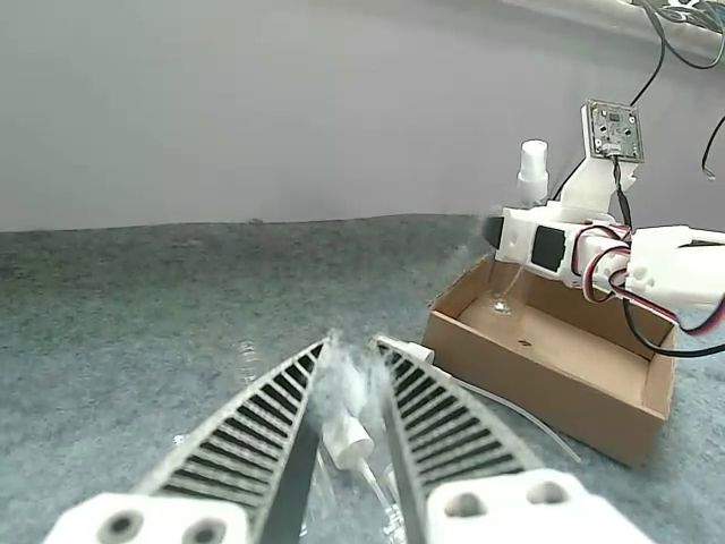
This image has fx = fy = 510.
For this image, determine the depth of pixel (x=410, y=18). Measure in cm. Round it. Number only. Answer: 48
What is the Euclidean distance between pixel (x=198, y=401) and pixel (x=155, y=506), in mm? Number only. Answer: 228
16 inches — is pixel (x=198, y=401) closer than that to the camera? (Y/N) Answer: Y
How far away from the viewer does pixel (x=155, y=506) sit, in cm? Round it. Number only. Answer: 8
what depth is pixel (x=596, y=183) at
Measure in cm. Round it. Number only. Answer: 32
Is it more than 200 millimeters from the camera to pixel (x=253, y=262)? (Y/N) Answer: Y
